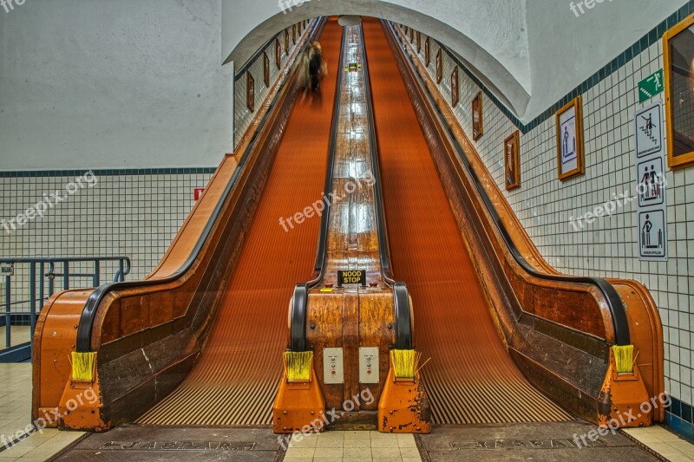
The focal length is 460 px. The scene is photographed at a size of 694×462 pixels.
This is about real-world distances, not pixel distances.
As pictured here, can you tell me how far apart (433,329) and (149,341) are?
2.17 meters

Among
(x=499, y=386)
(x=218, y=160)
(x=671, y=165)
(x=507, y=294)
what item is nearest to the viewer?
(x=671, y=165)

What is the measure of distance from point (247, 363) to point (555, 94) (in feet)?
10.8

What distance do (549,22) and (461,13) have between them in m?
0.90

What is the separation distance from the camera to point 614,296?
2.53 metres

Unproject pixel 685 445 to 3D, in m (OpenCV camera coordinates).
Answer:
(1.66, 1.05, 2.25)

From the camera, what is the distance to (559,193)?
371 centimetres

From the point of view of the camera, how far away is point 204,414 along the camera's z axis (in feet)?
9.23

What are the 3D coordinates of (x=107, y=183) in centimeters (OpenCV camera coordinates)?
(-301, -60, 577)

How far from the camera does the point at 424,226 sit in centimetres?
515

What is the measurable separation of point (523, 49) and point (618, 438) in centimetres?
339

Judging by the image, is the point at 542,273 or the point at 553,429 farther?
the point at 542,273

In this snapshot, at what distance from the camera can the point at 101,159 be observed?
19.0ft

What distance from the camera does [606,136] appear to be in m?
3.08

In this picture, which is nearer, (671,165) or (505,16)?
(671,165)

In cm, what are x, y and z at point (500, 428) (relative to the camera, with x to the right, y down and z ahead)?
(84, 109, 253)

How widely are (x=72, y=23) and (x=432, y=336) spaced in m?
5.83

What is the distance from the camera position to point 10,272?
4.00 meters

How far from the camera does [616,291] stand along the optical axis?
2572 millimetres

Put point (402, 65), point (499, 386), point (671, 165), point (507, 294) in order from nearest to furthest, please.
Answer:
point (671, 165) < point (499, 386) < point (507, 294) < point (402, 65)

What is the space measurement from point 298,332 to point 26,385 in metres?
2.31

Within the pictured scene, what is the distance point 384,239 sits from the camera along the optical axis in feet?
13.8

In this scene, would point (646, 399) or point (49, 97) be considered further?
point (49, 97)
